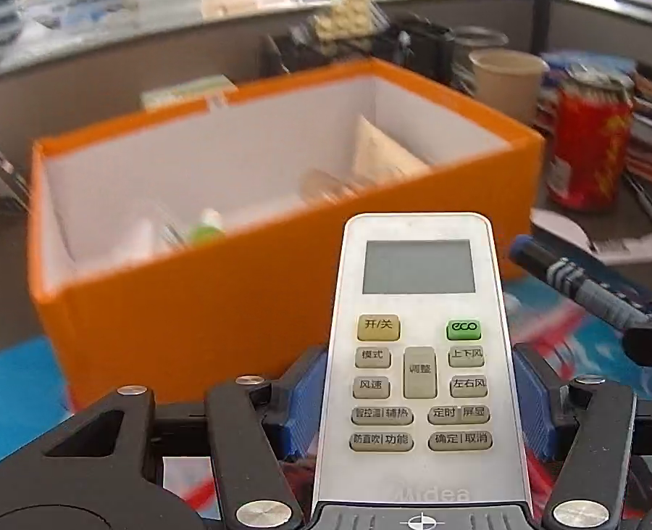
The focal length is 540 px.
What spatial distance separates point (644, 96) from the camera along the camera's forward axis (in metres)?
0.478

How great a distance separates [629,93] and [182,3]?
434 mm

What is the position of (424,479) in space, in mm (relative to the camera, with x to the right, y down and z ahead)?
(21, 51, 119)

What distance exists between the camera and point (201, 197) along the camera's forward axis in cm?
42.4

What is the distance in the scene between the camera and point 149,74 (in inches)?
20.21

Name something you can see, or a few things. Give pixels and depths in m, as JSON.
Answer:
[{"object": "slab-shaped white plastic remote", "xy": [420, 341], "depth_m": 0.149}]

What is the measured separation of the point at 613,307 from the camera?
19.1cm

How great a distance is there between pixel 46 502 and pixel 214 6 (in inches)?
21.47

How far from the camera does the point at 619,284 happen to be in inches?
7.77

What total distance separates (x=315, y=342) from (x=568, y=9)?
2.027ft

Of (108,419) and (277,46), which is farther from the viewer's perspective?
(277,46)

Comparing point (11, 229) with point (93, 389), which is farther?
point (11, 229)

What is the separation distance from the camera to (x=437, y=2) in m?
0.604

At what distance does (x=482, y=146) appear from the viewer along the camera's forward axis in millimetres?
347

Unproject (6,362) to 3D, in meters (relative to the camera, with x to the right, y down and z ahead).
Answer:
(-0.219, 0.068, 0.317)

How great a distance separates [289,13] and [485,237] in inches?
18.12

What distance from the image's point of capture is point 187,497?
241mm

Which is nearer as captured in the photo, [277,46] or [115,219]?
[115,219]
